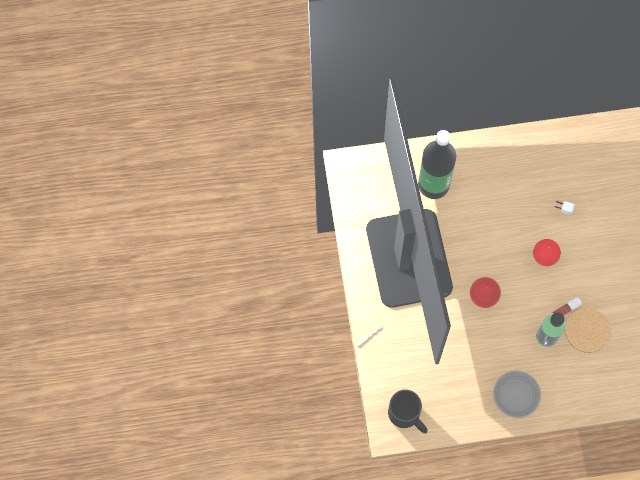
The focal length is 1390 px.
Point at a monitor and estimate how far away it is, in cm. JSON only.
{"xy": [411, 241], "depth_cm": 304.3}
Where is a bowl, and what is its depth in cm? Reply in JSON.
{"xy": [517, 394], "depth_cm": 315.7}
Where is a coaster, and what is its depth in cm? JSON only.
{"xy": [588, 330], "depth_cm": 320.1}
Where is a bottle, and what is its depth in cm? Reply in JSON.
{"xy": [437, 167], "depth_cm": 312.2}
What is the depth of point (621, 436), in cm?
406.9
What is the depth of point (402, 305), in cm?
322.2
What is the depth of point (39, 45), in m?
4.475
